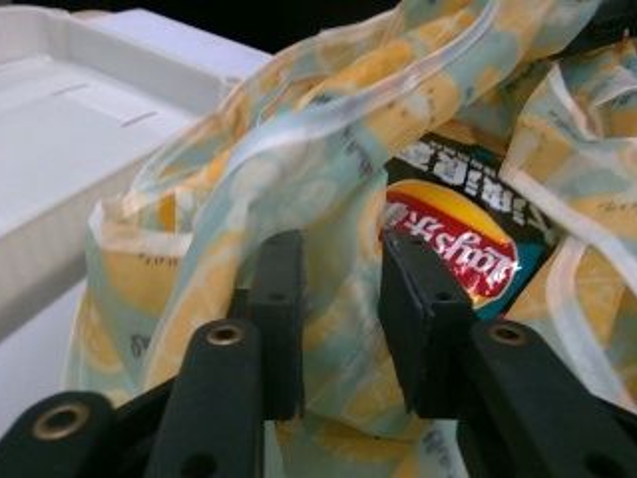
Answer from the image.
Prompt: The surface at (176, 259) further away than the surface at (142, 409)?
A. No
B. Yes
Response: B

Prompt: Which is closer to the camera if you compare the surface at (315, 206) and the surface at (34, 106)?
A. the surface at (34, 106)
B. the surface at (315, 206)
Response: B

Prompt: Please report the distance between the lens and the surface at (122, 279).
A. 0.064 m
B. 0.119 m
Response: B

Prompt: Determine whether the surface at (275, 150) is positioned at a distance of less than 0.07 m from the camera.
A. Yes
B. No
Response: B

Prompt: Estimate the distance that separates the surface at (315, 206) and the surface at (275, 150).
Response: 0.018 m

